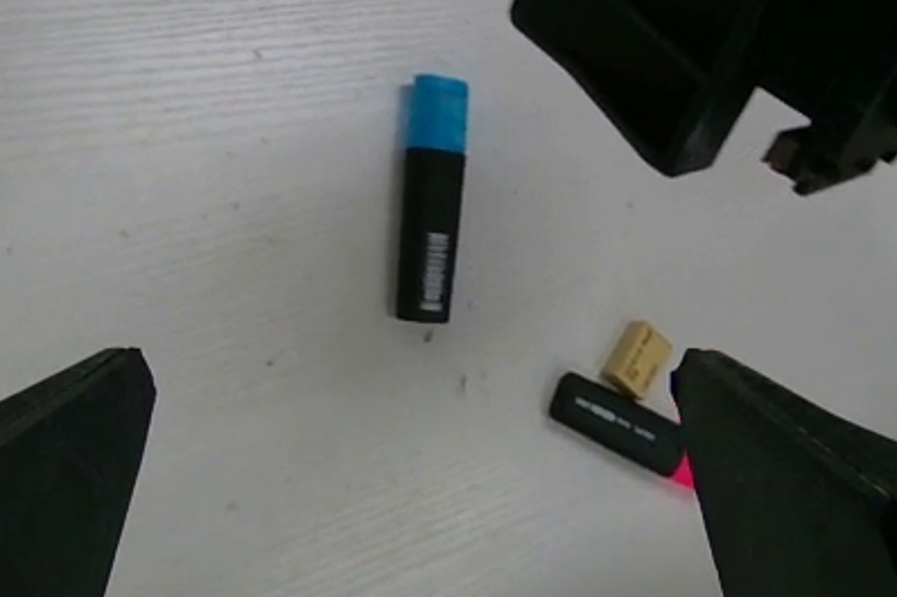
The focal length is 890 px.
Question: Say someone nudges the tan eraser @ <638, 358> straight toward the middle of the picture. Would it slide right or left?
Answer: Left

Question: If someone looked at this image through the back of the sheet, on which side of the blue cap @ <437, 98> would they see the tan eraser @ <638, 358>, right or left?
Answer: Left

